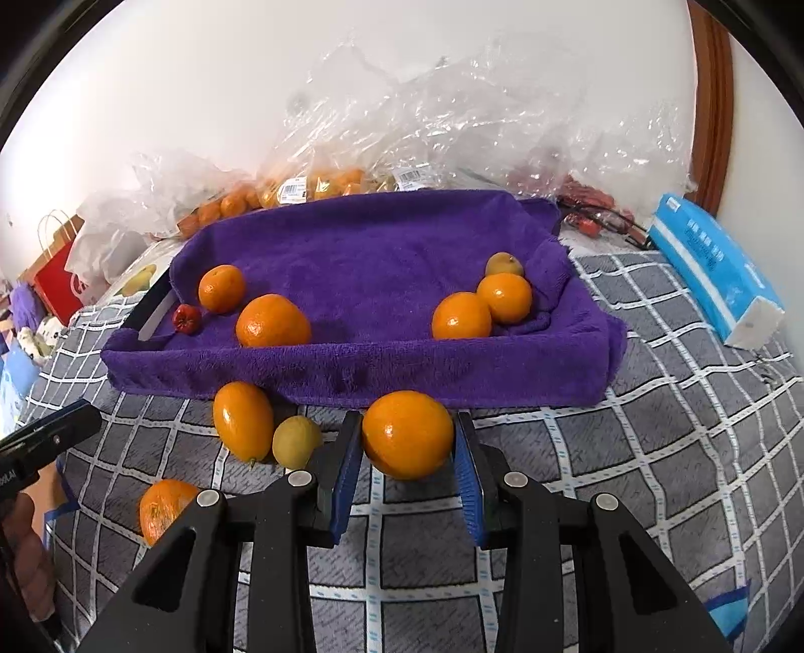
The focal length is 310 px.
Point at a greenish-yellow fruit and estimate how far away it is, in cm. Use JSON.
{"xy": [504, 263], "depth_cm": 18.9}
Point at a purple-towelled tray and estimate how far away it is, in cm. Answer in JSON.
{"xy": [362, 374], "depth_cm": 13.8}
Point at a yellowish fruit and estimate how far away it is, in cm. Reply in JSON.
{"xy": [297, 441], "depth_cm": 12.3}
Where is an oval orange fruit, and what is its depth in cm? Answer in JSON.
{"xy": [242, 420], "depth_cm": 12.4}
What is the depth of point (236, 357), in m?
0.135
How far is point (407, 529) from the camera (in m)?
0.108
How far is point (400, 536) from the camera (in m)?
0.105
